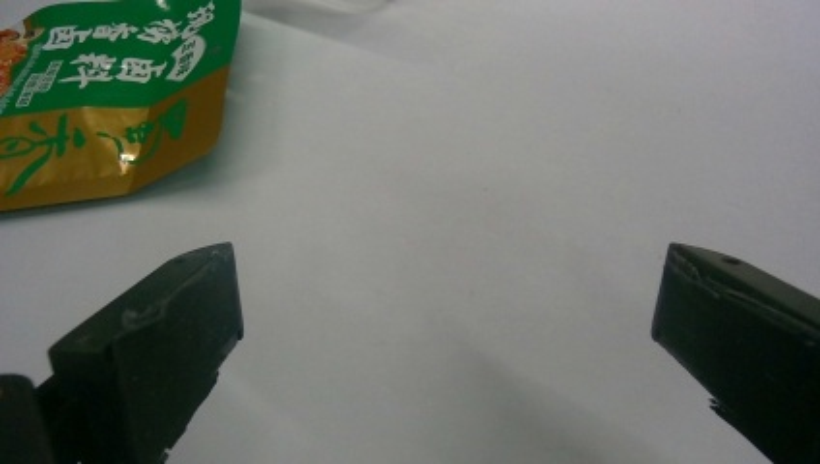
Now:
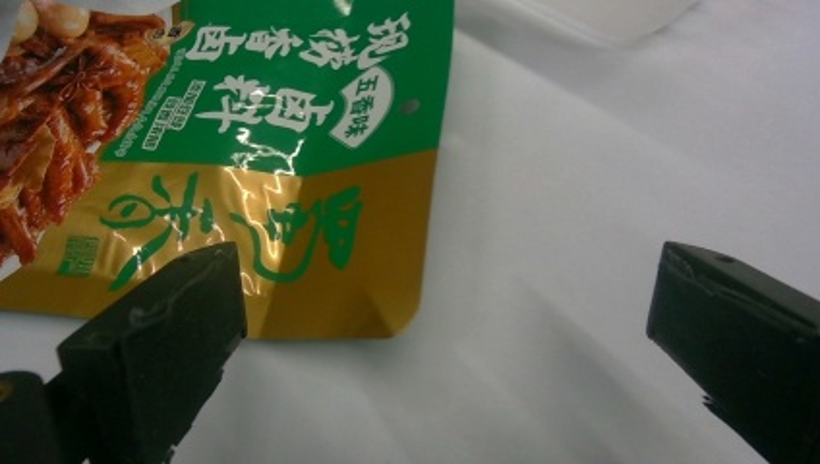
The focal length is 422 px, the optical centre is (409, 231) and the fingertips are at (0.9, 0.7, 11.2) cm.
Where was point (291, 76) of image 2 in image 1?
[132, 50]
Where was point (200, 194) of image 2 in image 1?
[70, 126]
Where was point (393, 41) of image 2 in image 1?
[204, 19]
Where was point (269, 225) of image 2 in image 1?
[128, 135]
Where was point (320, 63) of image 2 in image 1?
[154, 41]
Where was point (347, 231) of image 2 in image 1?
[179, 121]
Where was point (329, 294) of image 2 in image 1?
[171, 153]
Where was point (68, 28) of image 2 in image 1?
out of view
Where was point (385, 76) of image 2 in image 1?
[200, 38]
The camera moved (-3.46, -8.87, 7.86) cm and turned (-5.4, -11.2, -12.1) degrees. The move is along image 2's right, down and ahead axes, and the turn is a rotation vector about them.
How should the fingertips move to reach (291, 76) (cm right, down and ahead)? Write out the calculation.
Match in image 1: (132, 50)
Lens distortion: small
Corrected for the turn = (132, 50) rotated by (5.4, 11.2, 12.1) degrees = (271, -24)
Shift in y = -24 - 76 = -100 px
Pixels from centre = -24 - 231 = -255 px
Depth = (focal length * move down - pixels from centre * move ahead) / shift = (422 * (-8.87) - (-255) * 7.86) / (-100) = (-3743.14 - (-2004.3)) / (-100) = -1738.84 / (-100) = 17.4 cm
Right of the camera = (x - centre x) * depth / focal length = (291 - 409) * 17.4 / 422 = -4.9 cm
Down from the camera = (y - centre y) * depth / focal length = (76 - 231) * 17.4 / 422 = -6.4 cm
From the fingertips = (right, down, depth) - fingertips = (-4.9, -6.4, 17.4) - (0.9, 0.7, 11.2) = (-5.8, -7.1, 6.2) cm
Is that point where the fingertips would close? no
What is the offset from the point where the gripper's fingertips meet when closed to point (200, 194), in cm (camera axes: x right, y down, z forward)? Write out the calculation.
Match in image 1: (70, 126)
Lens distortion: small
Corrected for the turn = (70, 126) rotated by (5.4, 11.2, 12.1) degrees = (209, 43)
Shift in y = 43 - 194 = -151 px
Pixels from centre = 43 - 231 = -188 px
Depth = (focal length * move down - pixels from centre * move ahead) / shift = (422 * (-8.87) - (-188) * 7.86) / (-151) = (-3743.14 - (-1477.68)) / (-151) = -2265.46 / (-151) = 15.0 cm
Right of the camera = (x - centre x) * depth / focal length = (200 - 409) * 15.0 / 422 = -7.4 cm
Down from the camera = (y - centre y) * depth / focal length = (194 - 231) * 15.0 / 422 = -1.3 cm
From the fingertips = (right, down, depth) - fingertips = (-7.4, -1.3, 15.0) - (0.9, 0.7, 11.2) = (-8.3, -2.0, 3.8) cm
Is that point where the fingertips would close? no
